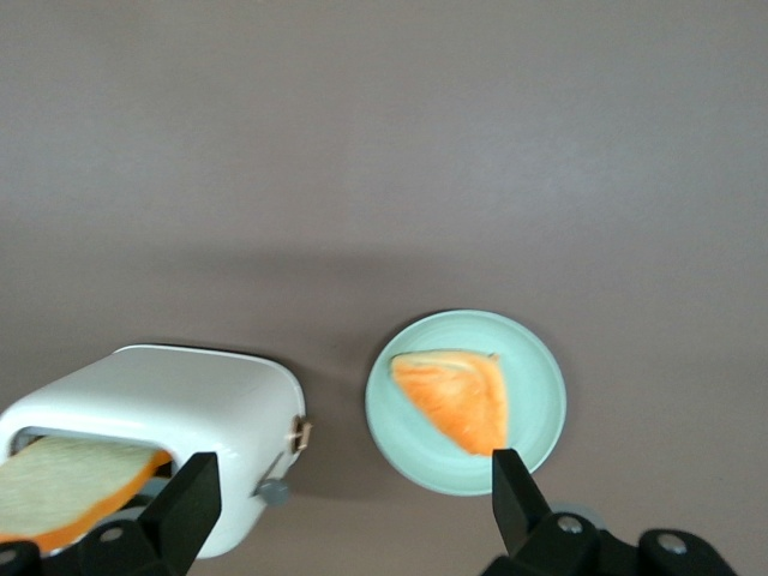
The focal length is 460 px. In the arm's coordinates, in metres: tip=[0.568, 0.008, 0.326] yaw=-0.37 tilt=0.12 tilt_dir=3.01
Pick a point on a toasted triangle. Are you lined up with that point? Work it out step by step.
Toasted triangle: at (457, 389)
Going straight down, the gripper lands at: (419, 290)
Error right in the picture ≈ 0.040 m
Error up in the picture ≈ -0.089 m
Picture right, in the arm's axes = (cos(yaw), sin(yaw)) = (cos(-0.37), sin(-0.37)) = (0.932, -0.362)
Picture up, in the arm's axes = (-sin(yaw), cos(yaw)) = (0.362, 0.932)
Move = error right × picture right + error up × picture up = 0.040 × (0.932, -0.362) + (-0.089) × (0.362, 0.932) = (0.005, -0.097) m
New position = tip + move = (0.568, 0.008) + (0.005, -0.097) = (0.573, -0.089) m
Distance to move = √(0.005² + (-0.097)²) = 0.097 m
Lined up (within 0.02 m)? 0.097 ≥ 0.02, so no
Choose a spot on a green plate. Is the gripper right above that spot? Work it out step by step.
Green plate: at (423, 455)
Going straight down, the gripper lands at: (419, 290)
Error right in the picture ≈ 0.004 m
Error up in the picture ≈ -0.180 m
Picture right, in the arm's axes = (cos(yaw), sin(yaw)) = (cos(-0.37), sin(-0.37)) = (0.932, -0.362)
Picture up, in the arm's axes = (-sin(yaw), cos(yaw)) = (0.362, 0.932)
Move = error right × picture right + error up × picture up = 0.004 × (0.932, -0.362) + (-0.180) × (0.362, 0.932) = (-0.061, -0.169) m
New position = tip + move = (0.568, 0.008) + (-0.061, -0.169) = (0.507, -0.161) m
Distance to move = √((-0.061)² + (-0.169)²) = 0.180 m
Lined up (within 0.02 m)? 0.180 ≥ 0.02, so no
